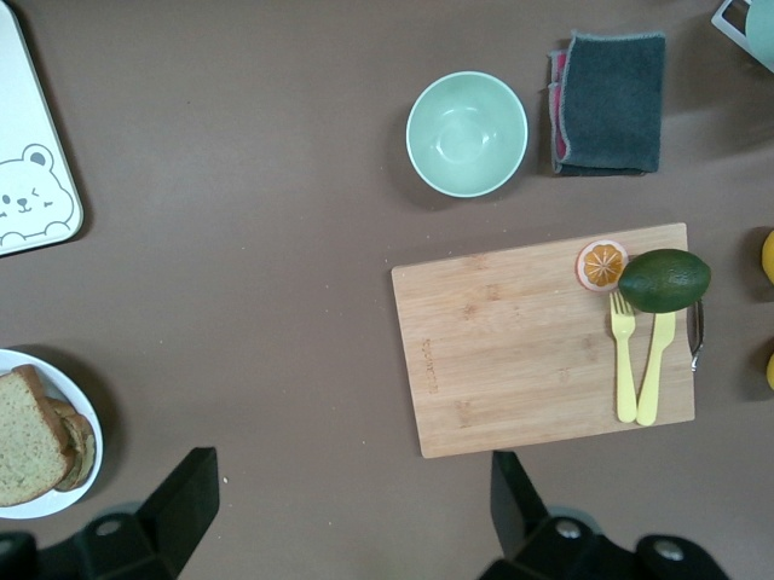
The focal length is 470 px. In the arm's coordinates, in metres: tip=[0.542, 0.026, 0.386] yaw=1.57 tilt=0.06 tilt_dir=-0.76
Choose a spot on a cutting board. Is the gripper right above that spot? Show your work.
Cutting board: at (509, 344)
Where the gripper would land: (391, 289)
Gap right in the picture ≈ 0.136 m
Gap up in the picture ≈ -0.064 m
Picture right, in the arm's axes = (cos(yaw), sin(yaw)) = (cos(1.57), sin(1.57)) = (0.001, 1.000)
Picture up, in the arm's axes = (-sin(yaw), cos(yaw)) = (-1.000, 0.001)
Move = gap right * picture right + gap up * picture up = 0.136 * (0.001, 1.000) + (-0.064) * (-1.000, 0.001) = (0.064, 0.136) m
Goal = tip + move = (0.542, 0.026) + (0.064, 0.136) = (0.606, 0.162) m
Length of the move = sqrt(0.064^2 + 0.136^2) = 0.150 m
Lined up (within 0.02 m)? 0.150 >= 0.02, so no
